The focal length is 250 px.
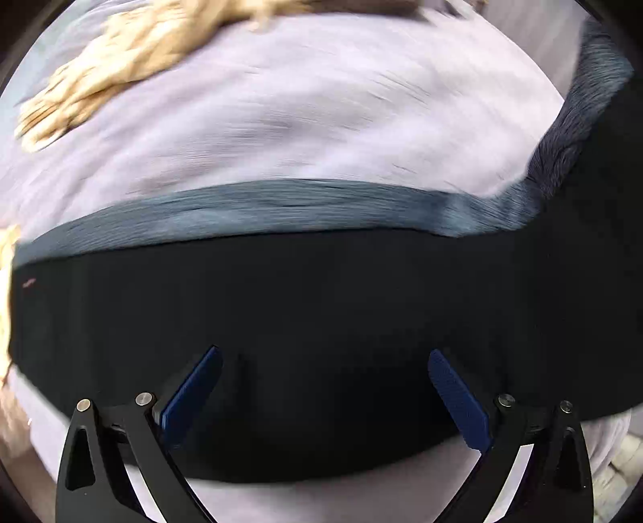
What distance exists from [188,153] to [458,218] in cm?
19.3

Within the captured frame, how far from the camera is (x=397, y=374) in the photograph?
0.129 metres

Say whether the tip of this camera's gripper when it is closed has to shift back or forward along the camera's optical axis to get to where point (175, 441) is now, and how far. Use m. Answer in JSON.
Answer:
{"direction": "back", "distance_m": 0.073}

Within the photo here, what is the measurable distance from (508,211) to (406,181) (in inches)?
3.77

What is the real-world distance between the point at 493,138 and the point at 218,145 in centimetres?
22.2

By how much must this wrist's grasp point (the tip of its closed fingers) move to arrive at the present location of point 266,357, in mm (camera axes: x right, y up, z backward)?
(-32, -14, -1)

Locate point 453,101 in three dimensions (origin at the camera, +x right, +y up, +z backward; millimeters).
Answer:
(113, 147, -156)

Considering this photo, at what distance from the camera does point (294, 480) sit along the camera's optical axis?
106 millimetres

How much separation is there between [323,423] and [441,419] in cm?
7.1

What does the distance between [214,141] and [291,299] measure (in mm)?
119

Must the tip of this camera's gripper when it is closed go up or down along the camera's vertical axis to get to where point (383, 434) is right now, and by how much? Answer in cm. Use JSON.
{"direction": "down", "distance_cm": 5.8}

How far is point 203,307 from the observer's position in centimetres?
13.7

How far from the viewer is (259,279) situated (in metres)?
0.141

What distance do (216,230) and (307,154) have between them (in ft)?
0.245

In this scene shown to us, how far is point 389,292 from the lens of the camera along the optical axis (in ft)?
0.466

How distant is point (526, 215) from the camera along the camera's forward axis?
155 mm

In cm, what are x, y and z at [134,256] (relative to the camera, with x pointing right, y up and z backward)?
(-13.7, 1.1, -14.3)

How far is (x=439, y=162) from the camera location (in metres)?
0.150

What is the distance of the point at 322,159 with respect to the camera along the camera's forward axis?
0.146 m

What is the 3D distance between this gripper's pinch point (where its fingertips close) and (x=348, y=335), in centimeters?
1.5

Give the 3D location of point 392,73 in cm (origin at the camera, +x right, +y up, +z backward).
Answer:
(5.8, 16.5, -15.3)

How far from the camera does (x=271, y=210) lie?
144 mm
